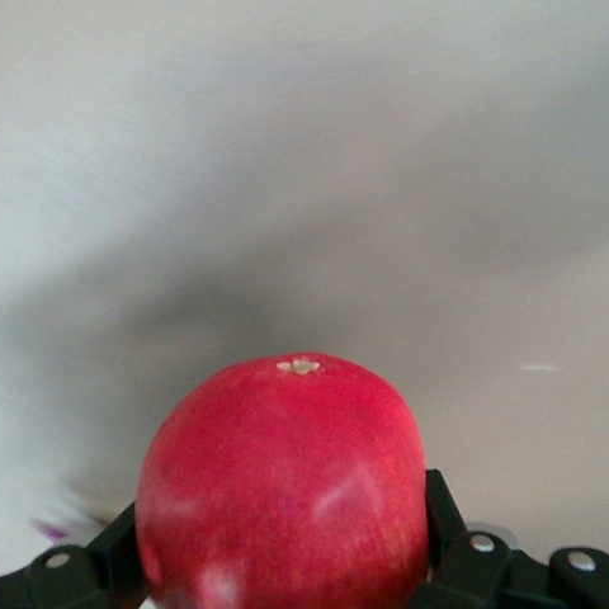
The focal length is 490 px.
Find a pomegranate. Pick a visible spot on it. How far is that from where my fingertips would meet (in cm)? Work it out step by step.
Where the fingertips would meet: pixel (298, 485), depth: about 16.4 cm
Pomegranate: pixel (281, 500), depth: about 10.3 cm
Forward = object depth - fingertip depth = 10.3 - 16.4 = -6.1 cm
Right of the fingertips: about 0.0 cm
Down from the fingertips: about -1.9 cm
Distance = sqrt(forward^2 + right^2 + down^2) = sqrt((-6.1)^2 + 0.0^2 + (-1.9)^2) = 6.4 cm
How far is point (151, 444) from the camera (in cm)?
12.7
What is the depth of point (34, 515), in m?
0.421
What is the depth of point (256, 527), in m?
0.101
